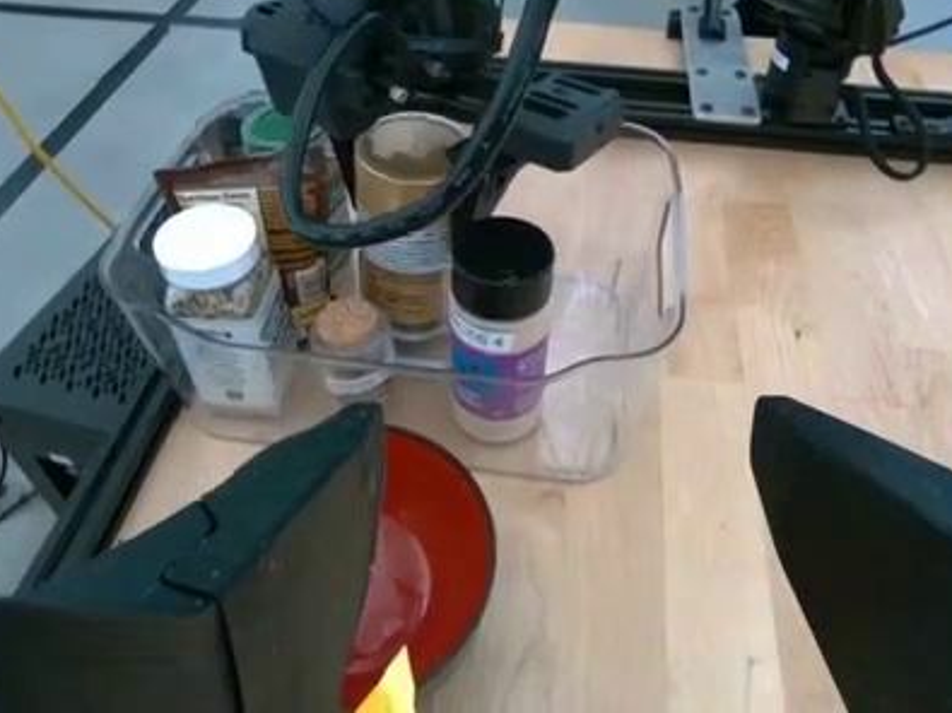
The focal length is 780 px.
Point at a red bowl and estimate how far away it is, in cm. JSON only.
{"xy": [432, 560], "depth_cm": 31.4}
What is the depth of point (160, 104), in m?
2.20
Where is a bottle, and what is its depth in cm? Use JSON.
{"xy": [502, 251], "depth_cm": 33.1}
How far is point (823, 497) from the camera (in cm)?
8.7
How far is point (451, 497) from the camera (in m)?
0.31
